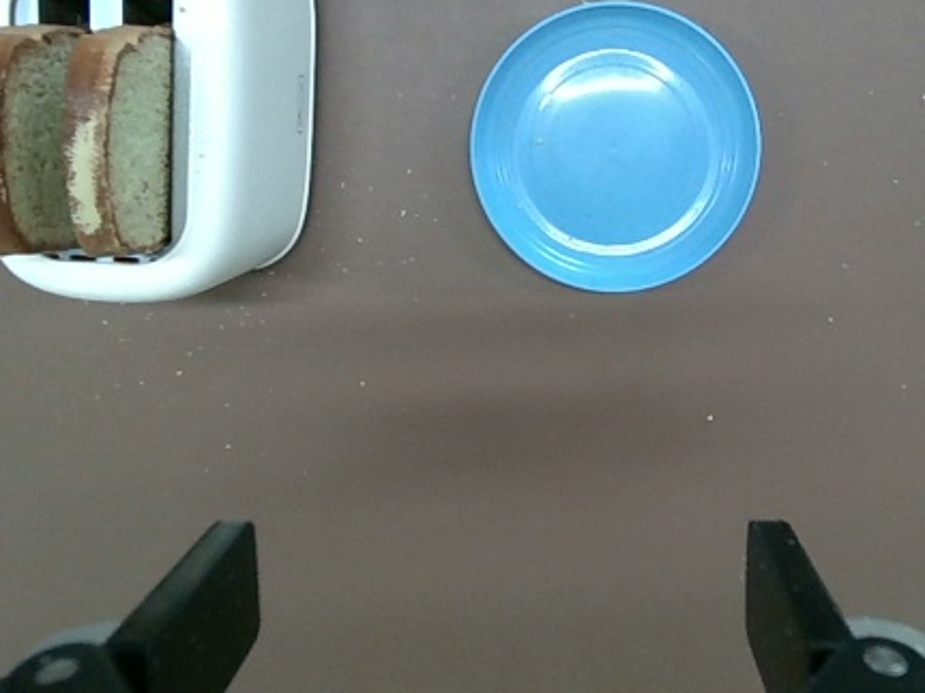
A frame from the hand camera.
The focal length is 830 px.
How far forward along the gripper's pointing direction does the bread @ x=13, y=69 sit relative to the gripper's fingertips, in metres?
About 0.202 meters.
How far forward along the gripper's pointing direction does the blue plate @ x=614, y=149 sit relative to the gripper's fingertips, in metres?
About 0.430 meters.
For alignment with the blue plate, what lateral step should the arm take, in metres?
Right: 0.050 meters.
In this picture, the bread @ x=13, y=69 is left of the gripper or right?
Left.
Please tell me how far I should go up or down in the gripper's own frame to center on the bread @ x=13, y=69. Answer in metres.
Up: 0.112 meters.
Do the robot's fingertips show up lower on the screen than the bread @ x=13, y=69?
Yes.
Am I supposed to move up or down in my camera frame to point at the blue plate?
Up.
